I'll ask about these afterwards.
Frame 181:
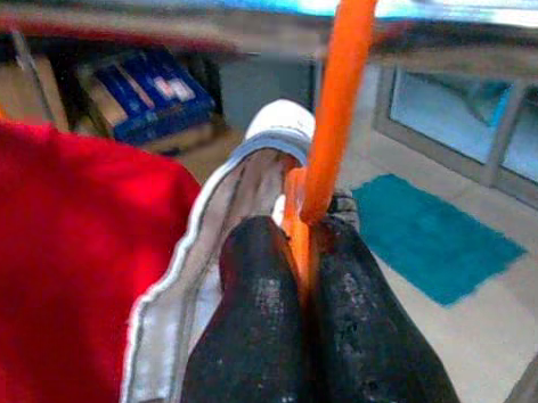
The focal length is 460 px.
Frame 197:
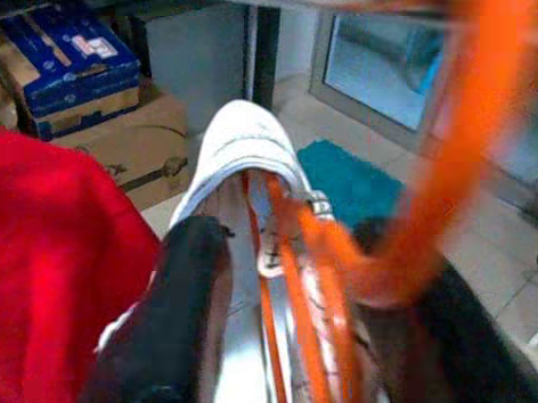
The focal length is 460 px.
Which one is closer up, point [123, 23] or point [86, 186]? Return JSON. {"value": "point [86, 186]"}
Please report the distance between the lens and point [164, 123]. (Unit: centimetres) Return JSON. {"value_cm": 112}
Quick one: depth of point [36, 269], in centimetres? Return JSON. {"value_cm": 26}
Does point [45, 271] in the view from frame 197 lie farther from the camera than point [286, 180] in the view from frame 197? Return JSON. {"value": true}
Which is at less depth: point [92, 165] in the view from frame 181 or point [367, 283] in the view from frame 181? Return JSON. {"value": "point [367, 283] in the view from frame 181"}
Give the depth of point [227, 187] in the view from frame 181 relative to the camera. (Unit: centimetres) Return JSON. {"value_cm": 13}
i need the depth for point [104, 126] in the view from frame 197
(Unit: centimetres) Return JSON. {"value_cm": 103}
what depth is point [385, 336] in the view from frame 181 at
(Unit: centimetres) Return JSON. {"value_cm": 6}
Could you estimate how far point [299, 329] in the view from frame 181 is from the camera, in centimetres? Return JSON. {"value_cm": 6}
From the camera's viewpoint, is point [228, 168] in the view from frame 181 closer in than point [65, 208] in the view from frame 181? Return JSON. {"value": true}
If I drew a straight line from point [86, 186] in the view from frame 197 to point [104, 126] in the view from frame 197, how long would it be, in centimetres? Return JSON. {"value_cm": 83}
